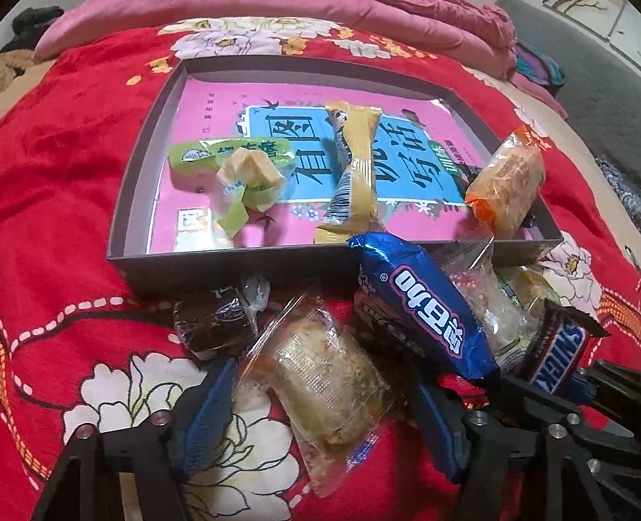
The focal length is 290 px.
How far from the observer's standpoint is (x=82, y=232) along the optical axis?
124 millimetres

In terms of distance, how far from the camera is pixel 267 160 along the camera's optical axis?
0.459 feet

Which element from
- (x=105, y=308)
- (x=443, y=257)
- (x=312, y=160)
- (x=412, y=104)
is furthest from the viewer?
(x=412, y=104)

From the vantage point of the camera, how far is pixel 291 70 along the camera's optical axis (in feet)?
0.80

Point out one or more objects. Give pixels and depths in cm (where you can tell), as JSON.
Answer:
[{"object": "pink quilt", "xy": [329, 5]}, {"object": "yellow bar", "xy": [357, 170], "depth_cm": 14.7}, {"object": "grey shallow box", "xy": [235, 264], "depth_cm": 11.3}, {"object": "orange-edged clear packet", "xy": [505, 182]}, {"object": "green-wrapped snack", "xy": [235, 166], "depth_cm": 13.5}, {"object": "blue Oreo pack", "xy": [426, 309], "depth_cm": 8.7}]

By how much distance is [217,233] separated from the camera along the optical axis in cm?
14.4

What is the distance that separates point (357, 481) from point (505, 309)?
0.11m

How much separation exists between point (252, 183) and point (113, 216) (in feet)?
0.22

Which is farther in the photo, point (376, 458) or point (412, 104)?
point (412, 104)

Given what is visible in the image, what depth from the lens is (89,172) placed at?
0.15 metres

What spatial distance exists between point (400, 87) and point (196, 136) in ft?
0.75

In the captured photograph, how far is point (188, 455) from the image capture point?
0.06 meters

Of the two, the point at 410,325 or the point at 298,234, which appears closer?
the point at 410,325

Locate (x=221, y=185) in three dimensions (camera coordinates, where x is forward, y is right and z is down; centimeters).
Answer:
(13.8, -5.0, -3.9)

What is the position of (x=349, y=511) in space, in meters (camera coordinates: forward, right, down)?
(0.086, 0.012, 0.104)

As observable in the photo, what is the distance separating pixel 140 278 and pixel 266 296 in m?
0.06

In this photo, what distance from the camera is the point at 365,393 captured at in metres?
0.10

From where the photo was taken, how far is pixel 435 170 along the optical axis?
218 millimetres
